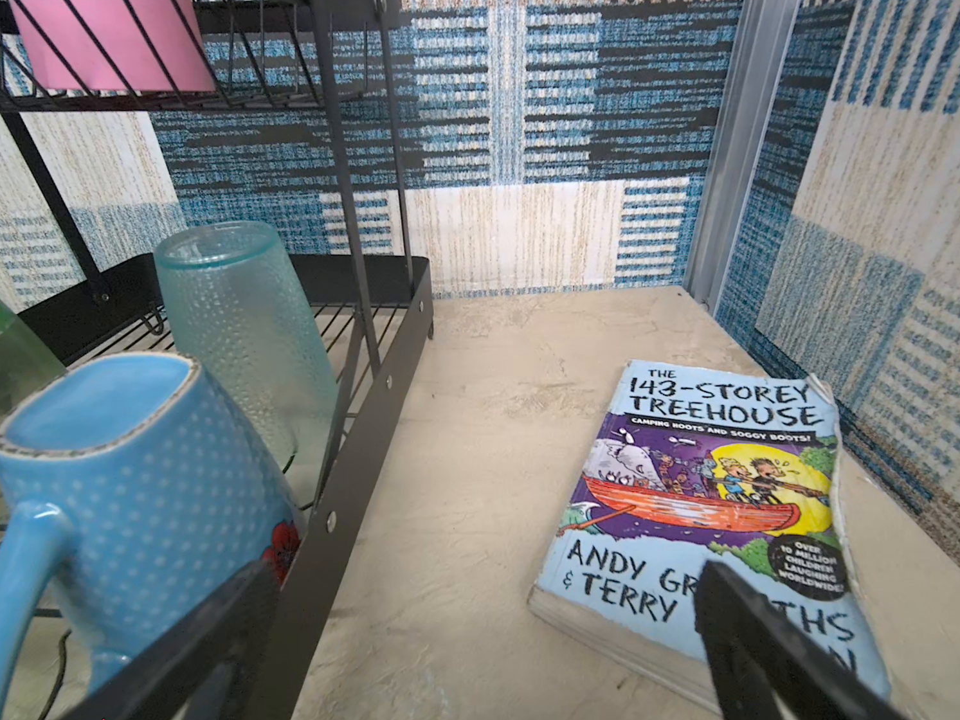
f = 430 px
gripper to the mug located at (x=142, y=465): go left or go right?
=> left
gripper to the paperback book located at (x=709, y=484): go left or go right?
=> right
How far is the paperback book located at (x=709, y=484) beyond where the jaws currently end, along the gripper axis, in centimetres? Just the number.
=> 12.1
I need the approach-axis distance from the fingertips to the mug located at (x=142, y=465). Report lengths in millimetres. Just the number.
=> 41
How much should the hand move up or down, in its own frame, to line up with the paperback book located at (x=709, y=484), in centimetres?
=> down by 8.2
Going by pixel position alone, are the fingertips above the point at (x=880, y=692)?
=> yes
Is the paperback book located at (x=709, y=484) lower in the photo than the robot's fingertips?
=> no
